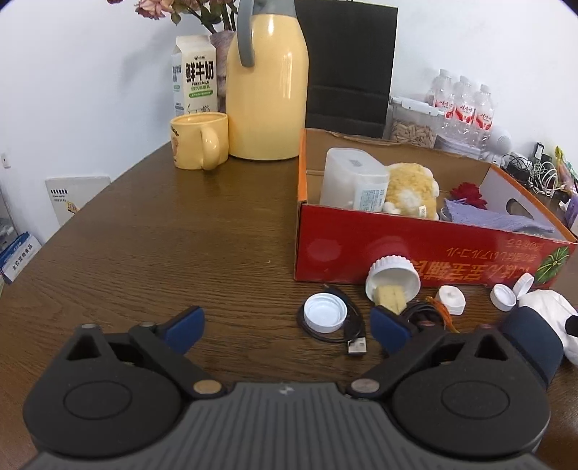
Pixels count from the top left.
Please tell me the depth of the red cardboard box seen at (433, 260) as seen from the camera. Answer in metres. About 0.192 m.
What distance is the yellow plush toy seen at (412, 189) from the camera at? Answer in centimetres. About 21.2 cm.
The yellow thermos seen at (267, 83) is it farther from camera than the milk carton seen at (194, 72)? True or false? False.
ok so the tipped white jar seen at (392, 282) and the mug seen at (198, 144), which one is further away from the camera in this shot The mug.
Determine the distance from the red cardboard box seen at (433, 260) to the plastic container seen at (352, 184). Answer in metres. About 0.089 m.
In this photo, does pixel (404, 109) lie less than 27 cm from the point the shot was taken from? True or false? False.
